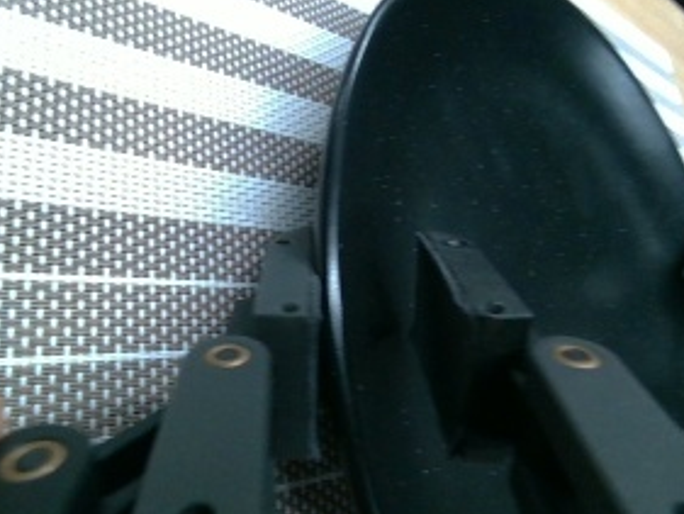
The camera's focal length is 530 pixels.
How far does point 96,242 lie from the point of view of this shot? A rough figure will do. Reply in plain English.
It's about 9 cm away.
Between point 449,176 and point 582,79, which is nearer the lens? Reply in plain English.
Looks like point 449,176.
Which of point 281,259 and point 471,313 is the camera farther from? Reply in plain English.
Point 281,259, it's more distant.
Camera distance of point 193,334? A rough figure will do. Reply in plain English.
Approximately 10 cm.
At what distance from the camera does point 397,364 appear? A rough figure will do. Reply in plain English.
Its depth is about 10 cm.
